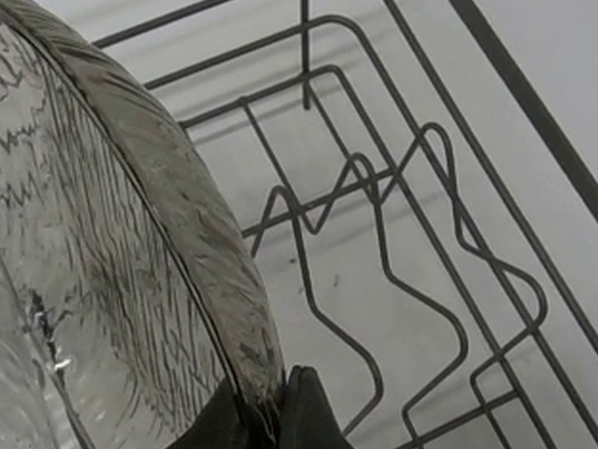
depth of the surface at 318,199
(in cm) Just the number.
34.5
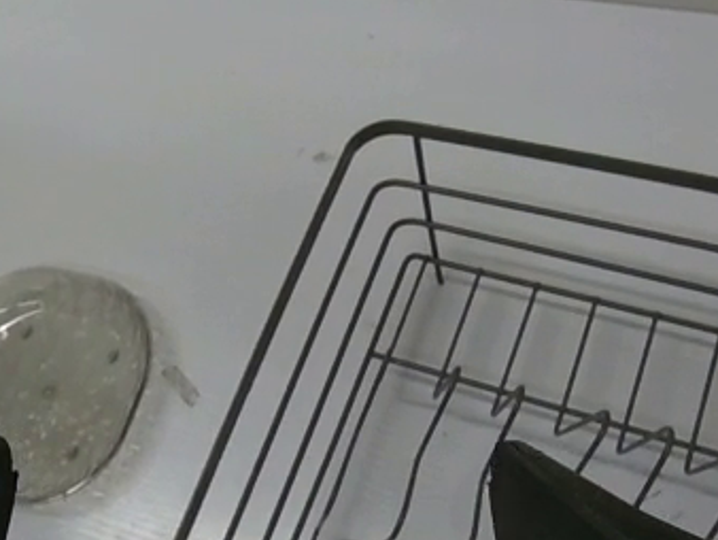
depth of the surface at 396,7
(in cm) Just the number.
57.6
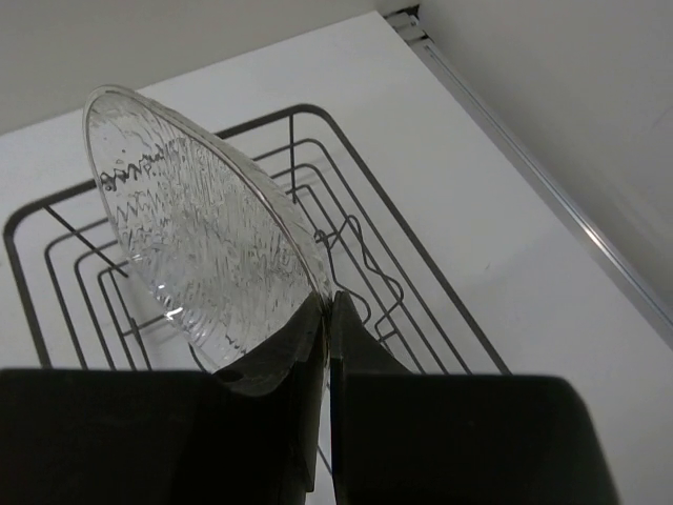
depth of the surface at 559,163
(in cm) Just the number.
51.7
